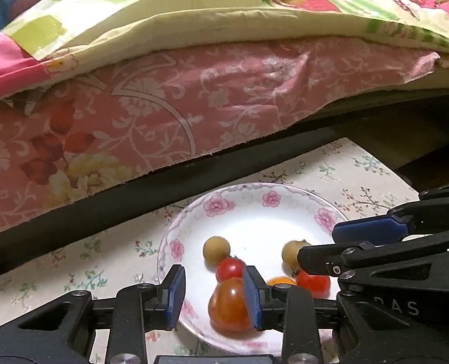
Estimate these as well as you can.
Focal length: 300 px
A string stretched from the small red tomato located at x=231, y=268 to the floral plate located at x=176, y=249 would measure 2.3 inches.
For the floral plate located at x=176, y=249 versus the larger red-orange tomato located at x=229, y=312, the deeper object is the floral plate.
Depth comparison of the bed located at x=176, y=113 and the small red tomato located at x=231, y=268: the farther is the bed.
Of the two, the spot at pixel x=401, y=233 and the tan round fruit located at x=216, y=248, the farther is the tan round fruit located at x=216, y=248.
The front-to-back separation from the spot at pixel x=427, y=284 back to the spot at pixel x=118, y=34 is 6.7 inches.
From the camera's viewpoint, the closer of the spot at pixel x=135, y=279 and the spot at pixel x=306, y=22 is the spot at pixel x=135, y=279.
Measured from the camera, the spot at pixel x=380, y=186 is 14.1 inches away.
